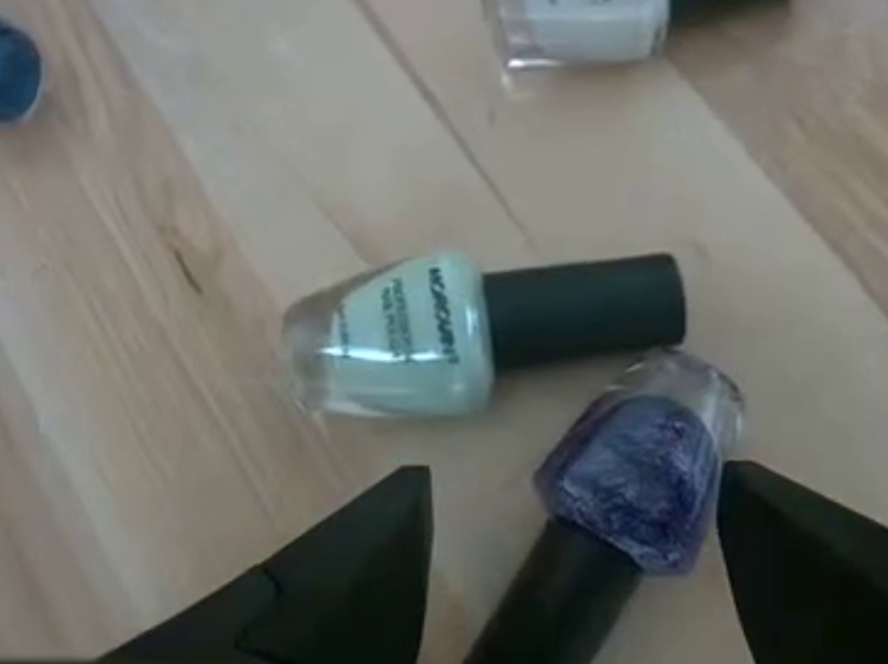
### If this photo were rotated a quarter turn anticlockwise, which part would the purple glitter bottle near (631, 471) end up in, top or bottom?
top

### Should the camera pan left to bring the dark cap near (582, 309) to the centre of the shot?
no

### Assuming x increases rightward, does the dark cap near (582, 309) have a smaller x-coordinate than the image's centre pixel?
no

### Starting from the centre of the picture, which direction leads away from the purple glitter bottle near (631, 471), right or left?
left

